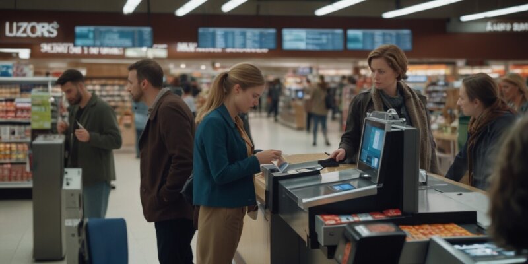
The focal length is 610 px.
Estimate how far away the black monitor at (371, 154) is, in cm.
259.2
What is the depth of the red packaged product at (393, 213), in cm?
236.3
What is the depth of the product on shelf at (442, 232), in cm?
225.8
